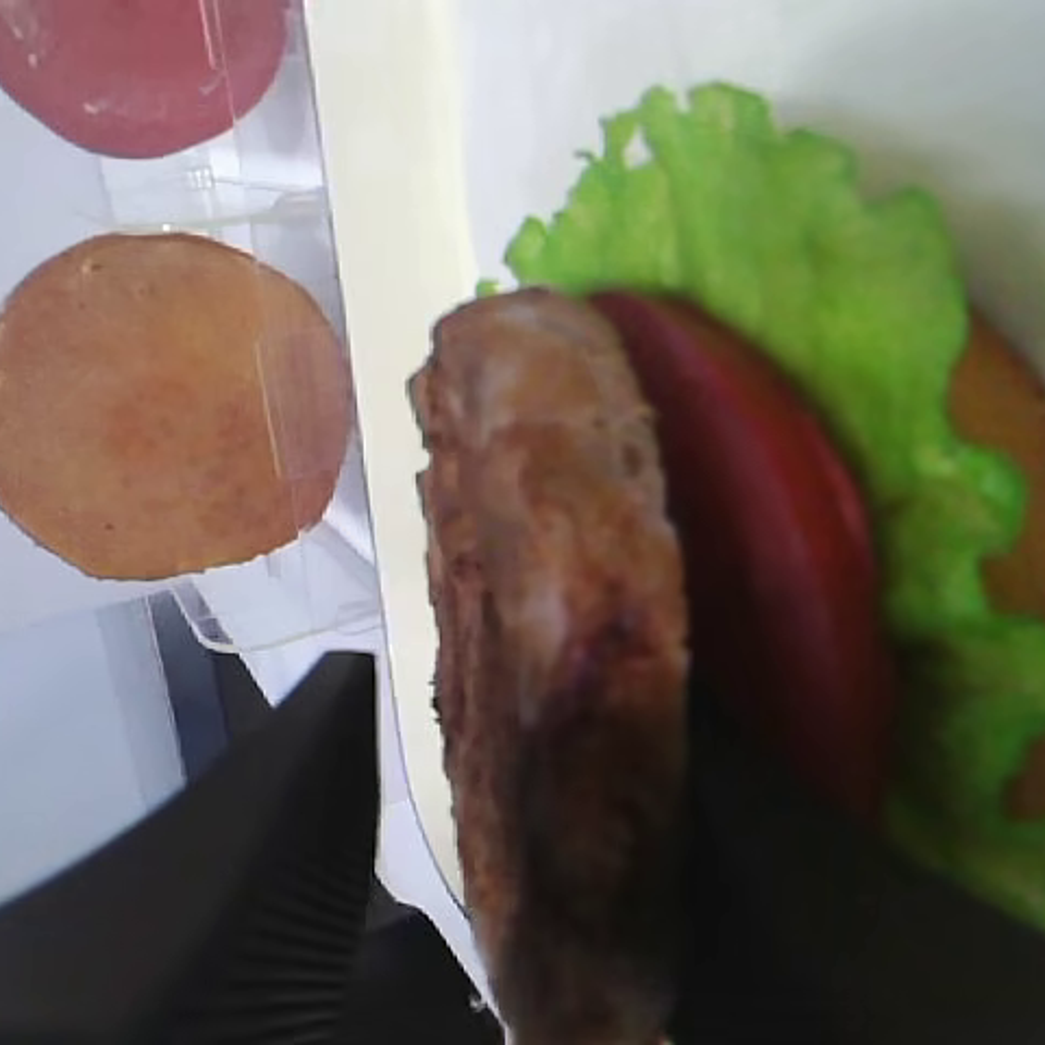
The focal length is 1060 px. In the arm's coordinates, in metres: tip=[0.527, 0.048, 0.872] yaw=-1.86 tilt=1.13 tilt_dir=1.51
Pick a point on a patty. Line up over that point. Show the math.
Patty: pixel (547, 632)
Going straight down, the gripper lands at: (844, 593)
Offset right in the image ≈ 0.018 m, after correcting for the viewing angle (in raw pixels, the point is left of the landing spot)
Offset up in the image ≈ 0.028 m, after correcting for the viewing angle (in raw pixels, the point is below the landing spot)
Image right, in the arm's axes = (cos(yaw), sin(yaw)) = (cos(-1.86), sin(-1.86)) = (-0.285, -0.958)
Image up, in the arm's axes = (-sin(yaw), cos(yaw)) = (0.958, -0.285)
Move = offset right × image right + offset up × image up = 0.018 × (-0.285, -0.958) + 0.028 × (0.958, -0.285) = (0.022, -0.025) m
Target = tip + move = (0.527, 0.048) + (0.022, -0.025) = (0.549, 0.023) m
Length of the move = √(0.022² + (-0.025)²) = 0.033 m
Lined up before moving (within 0.02 m)? 0.033 ≥ 0.02, so no
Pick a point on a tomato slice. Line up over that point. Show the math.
Tomato slice: pixel (773, 564)
Going straight down, the gripper lands at: (844, 593)
Offset right in the image ≈ 0.017 m, after correcting for the viewing angle (in raw pixels, the point is left of the landing spot)
Offset up in the image ≈ 0.026 m
Image right, in the arm's axes = (cos(yaw), sin(yaw)) = (cos(-1.86), sin(-1.86)) = (-0.285, -0.958)
Image up, in the arm's axes = (-sin(yaw), cos(yaw)) = (0.958, -0.285)
Move = offset right × image right + offset up × image up = 0.017 × (-0.285, -0.958) + 0.026 × (0.958, -0.285) = (0.020, -0.024) m
Target = tip + move = (0.527, 0.048) + (0.020, -0.024) = (0.547, 0.024) m
Length of the move = √(0.020² + (-0.024)²) = 0.031 m
Lined up before moving (within 0.02 m)? 0.031 ≥ 0.02, so no
